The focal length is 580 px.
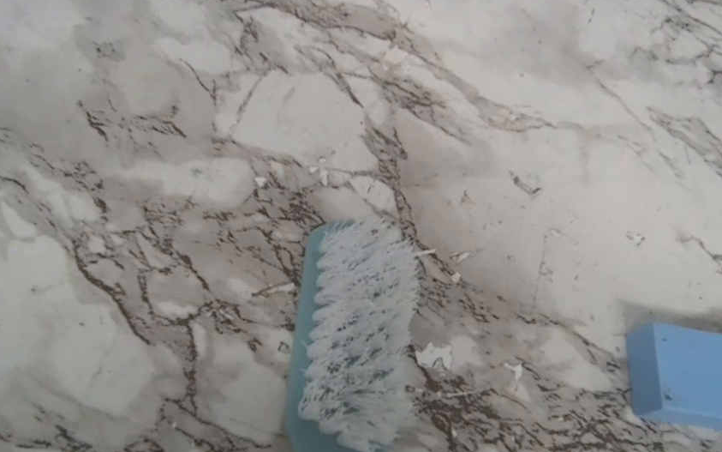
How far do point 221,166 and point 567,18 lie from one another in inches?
7.04

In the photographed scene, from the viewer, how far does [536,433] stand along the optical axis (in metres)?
0.19

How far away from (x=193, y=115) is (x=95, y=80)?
3.5 cm

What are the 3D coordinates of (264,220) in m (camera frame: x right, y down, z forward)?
(-0.033, -0.001, 0.198)

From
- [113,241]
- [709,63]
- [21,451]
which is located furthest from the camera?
[709,63]

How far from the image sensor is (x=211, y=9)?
0.23 meters

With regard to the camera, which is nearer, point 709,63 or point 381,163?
point 381,163

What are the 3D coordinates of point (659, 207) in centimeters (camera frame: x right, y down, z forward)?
(12.4, -0.7, 24.2)

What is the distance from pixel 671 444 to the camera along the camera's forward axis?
19.7cm

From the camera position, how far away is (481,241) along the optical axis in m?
0.21

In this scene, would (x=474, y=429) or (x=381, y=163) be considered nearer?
(x=474, y=429)

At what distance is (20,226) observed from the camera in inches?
7.04

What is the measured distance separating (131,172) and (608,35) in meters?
0.22

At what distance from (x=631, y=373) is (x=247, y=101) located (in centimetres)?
16.7

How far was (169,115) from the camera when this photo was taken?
208 millimetres

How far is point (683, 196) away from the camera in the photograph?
0.25 m

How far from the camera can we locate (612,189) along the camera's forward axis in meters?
0.24

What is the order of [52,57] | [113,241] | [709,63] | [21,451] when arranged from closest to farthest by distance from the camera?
1. [21,451]
2. [113,241]
3. [52,57]
4. [709,63]

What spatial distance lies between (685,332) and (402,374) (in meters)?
0.10

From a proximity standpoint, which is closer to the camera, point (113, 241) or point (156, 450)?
point (156, 450)

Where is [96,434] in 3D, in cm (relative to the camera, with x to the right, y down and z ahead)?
(-7.4, 5.5, 15.8)

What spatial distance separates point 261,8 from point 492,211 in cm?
12.0

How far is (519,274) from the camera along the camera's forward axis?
0.696 ft
